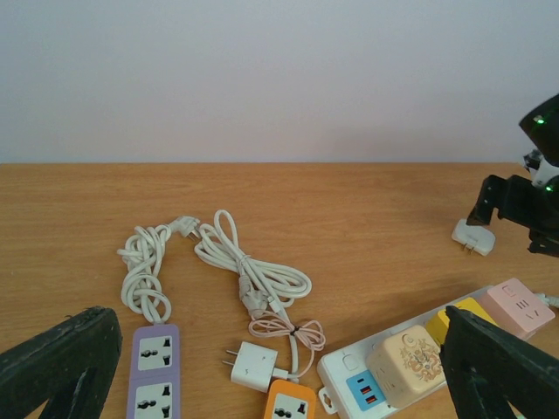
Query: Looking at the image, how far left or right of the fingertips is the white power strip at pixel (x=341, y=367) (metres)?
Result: It's 0.068 metres right.
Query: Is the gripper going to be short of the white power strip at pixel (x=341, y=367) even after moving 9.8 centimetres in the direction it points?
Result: yes
